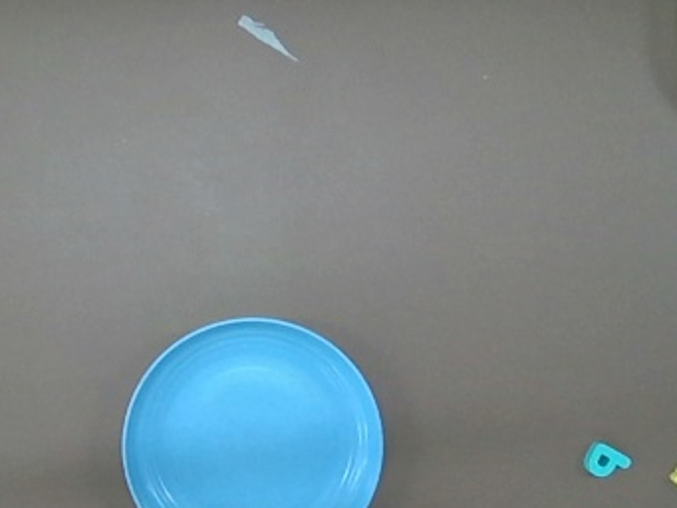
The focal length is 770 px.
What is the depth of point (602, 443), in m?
0.61
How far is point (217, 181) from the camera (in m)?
0.60
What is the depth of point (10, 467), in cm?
60.6
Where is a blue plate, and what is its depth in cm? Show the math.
Pixel: (253, 433)
Endpoints: (124, 447), (382, 447)
Apparent span = 382 - 124 = 258 px
Real span ≈ 19.6 cm
Distance from the camera = focal length × real span / apparent span = 770 × 19.6 / 258 = 58.5 cm
